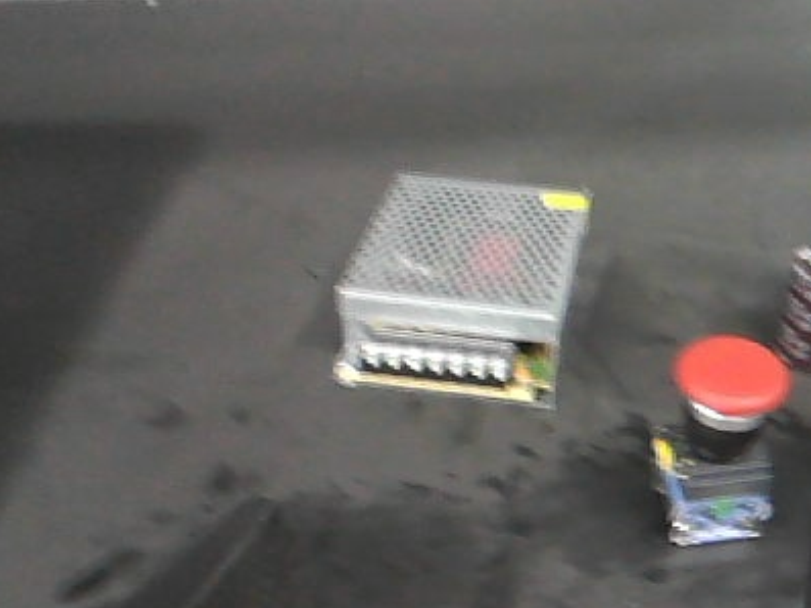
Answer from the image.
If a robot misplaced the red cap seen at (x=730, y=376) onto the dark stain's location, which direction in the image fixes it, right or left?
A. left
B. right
B.
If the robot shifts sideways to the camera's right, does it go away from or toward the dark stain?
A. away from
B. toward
A.
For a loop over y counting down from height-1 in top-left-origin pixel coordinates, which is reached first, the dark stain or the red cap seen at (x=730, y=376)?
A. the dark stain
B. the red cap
A.
